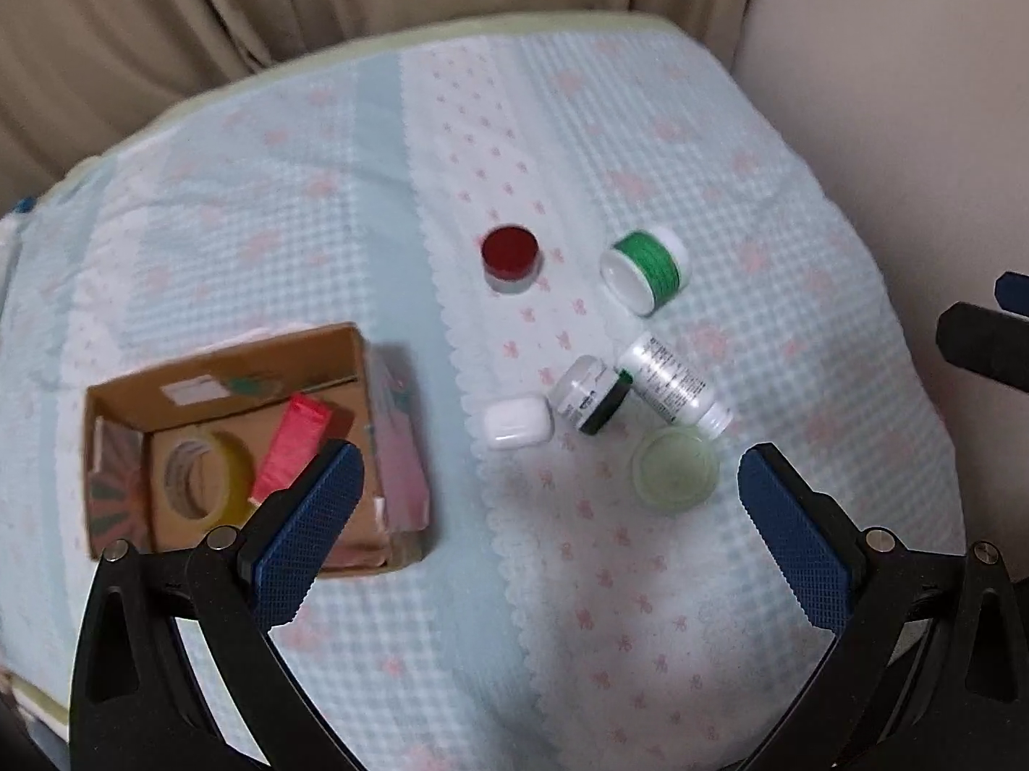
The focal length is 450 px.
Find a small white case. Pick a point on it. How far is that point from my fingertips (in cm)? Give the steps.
Where the fingertips would meet: at (550, 438), depth ≈ 13.1 cm
Small white case: at (519, 420), depth ≈ 33.9 cm
Ahead = object depth - fingertip depth = 33.9 - 13.1 = 20.8 cm
Right of the fingertips ≈ -2.5 cm
Down from the fingertips ≈ 4.1 cm
Straight-line distance = sqrt(ahead^2 + right^2 + down^2) = sqrt(20.8^2 + (-2.5)^2 + 4.1^2) = 21.3 cm
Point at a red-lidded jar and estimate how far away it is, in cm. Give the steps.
Location: (511, 252)
Edge pixels: (505, 225), (519, 292)
Span in the image = sqrt((519 - 505)^2 + (292 - 225)^2) = 68 px
True span ≈ 6.0 cm
Distance from the camera = focal length * true span / span in the image = 450 * 6.0 / 68 = 39.7 cm
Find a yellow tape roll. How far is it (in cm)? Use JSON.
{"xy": [202, 472], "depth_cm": 29.5}
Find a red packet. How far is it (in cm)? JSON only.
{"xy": [294, 446], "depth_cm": 28.8}
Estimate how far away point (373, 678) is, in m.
0.238
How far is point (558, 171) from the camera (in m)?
0.461
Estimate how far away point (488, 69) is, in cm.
53.9
